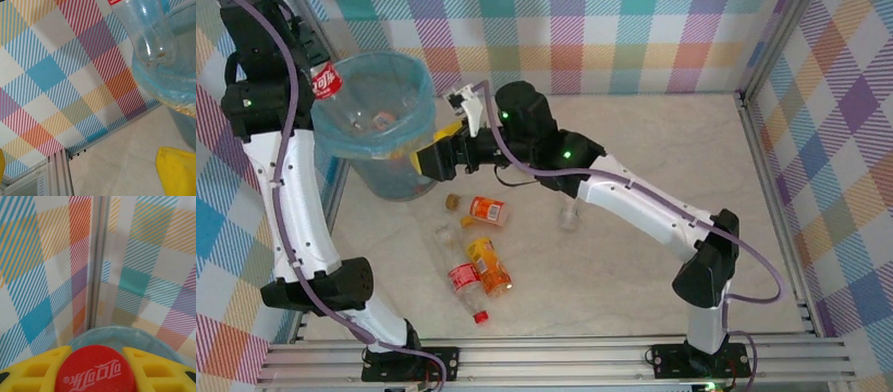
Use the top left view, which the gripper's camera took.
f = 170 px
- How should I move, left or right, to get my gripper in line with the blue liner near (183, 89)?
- Right
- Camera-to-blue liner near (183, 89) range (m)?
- 0.252 meters
